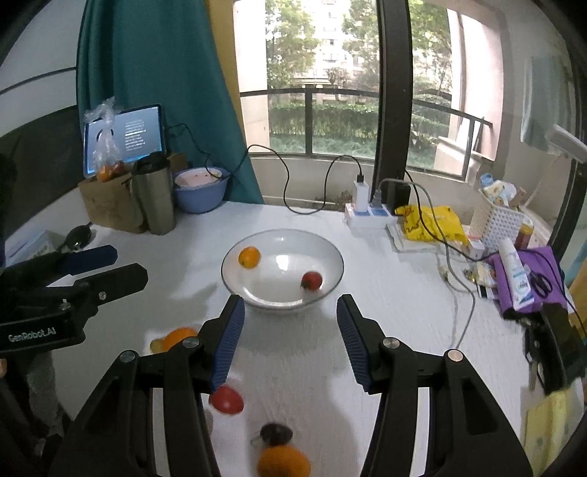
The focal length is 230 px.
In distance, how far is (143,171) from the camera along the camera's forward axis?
33.9cm

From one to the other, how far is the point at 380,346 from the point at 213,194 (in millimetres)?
468

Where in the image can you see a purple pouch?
[505, 290]

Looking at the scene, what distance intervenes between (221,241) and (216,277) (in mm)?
102

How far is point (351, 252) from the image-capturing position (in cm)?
37.5

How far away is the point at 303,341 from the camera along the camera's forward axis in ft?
0.769

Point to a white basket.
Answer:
[503,220]

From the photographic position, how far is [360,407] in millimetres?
165

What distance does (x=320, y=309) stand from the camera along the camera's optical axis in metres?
0.269

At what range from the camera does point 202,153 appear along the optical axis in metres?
0.528

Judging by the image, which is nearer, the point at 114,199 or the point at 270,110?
the point at 114,199

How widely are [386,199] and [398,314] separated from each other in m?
0.280

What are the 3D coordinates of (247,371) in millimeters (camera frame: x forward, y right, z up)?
(208, -46, -140)

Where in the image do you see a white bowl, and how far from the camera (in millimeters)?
(334, 257), 330 millimeters

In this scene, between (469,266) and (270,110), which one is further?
(270,110)

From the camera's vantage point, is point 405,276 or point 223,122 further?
point 223,122

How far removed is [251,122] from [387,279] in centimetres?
189.3

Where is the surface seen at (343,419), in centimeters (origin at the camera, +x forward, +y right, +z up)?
(15.7, 5.0, -16.8)

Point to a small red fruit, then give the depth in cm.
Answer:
[311, 281], 28.6 cm

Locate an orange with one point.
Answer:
(283, 461)

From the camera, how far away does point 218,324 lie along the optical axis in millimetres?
87

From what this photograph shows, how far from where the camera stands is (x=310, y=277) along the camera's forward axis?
28.7cm

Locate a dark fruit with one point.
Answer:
(276,433)
